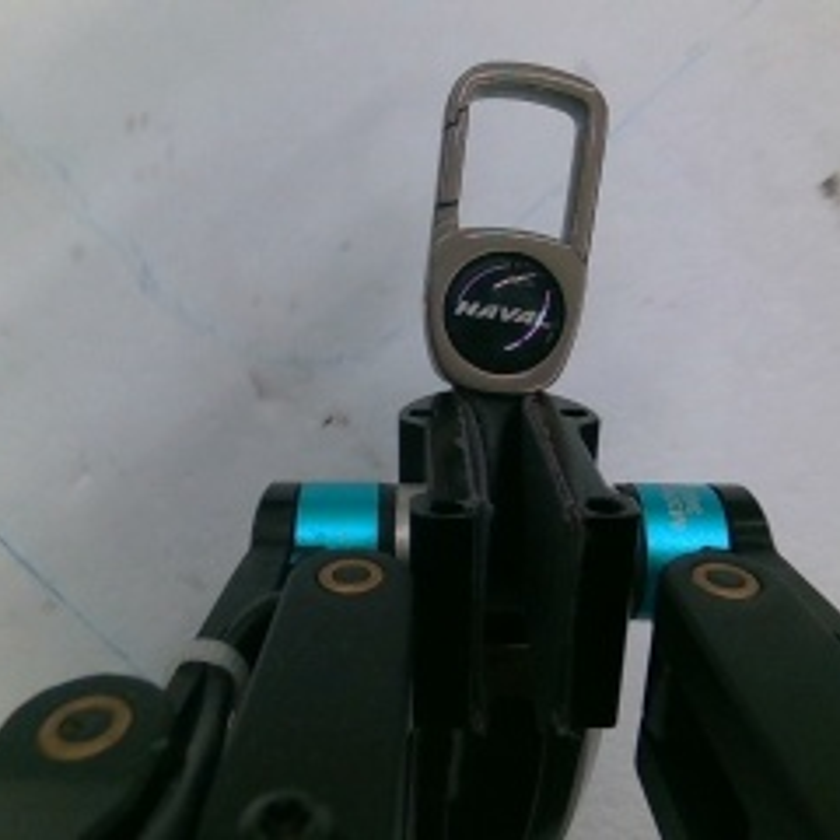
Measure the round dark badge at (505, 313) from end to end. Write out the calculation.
Physical size ≈ 1.5 cm
Edges: (505, 253), (505, 372)
Size in the image = 372 − 253 = 119 px
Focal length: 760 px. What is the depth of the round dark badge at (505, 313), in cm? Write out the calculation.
Distance = focal length × physical size ÷ size in the image = 760 × 1.5 ÷ 119 = 9.6 cm
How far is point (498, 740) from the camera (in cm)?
8.6
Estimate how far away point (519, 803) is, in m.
0.087
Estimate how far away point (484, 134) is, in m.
0.150
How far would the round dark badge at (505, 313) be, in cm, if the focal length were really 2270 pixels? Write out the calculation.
Distance = focal length × physical size ÷ size in the image = 2270 × 1.5 ÷ 119 = 28.6 cm
